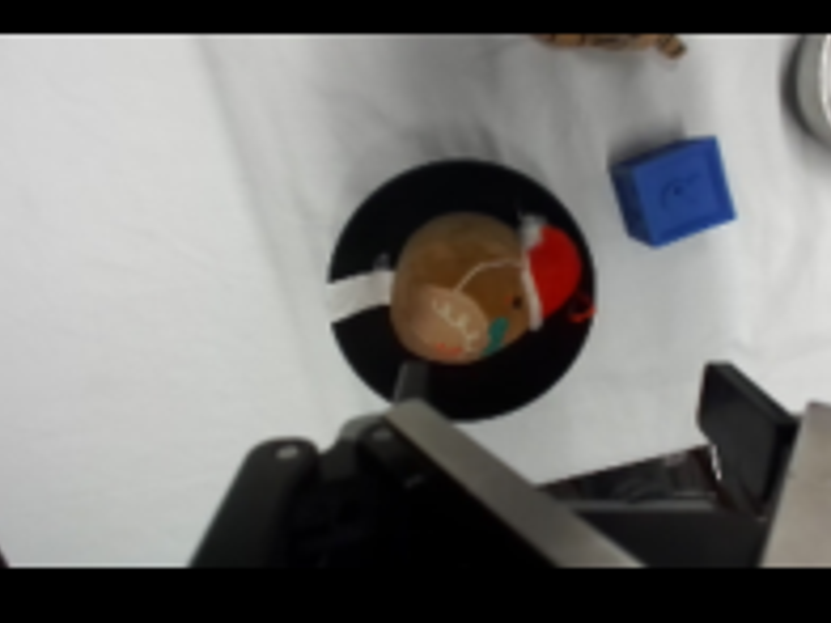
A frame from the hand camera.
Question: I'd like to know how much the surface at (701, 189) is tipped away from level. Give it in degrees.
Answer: 2°

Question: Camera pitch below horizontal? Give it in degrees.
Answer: 73°

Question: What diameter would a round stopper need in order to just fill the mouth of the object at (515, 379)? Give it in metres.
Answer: 0.163 m

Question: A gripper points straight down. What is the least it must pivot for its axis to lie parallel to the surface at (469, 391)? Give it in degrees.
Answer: 29°

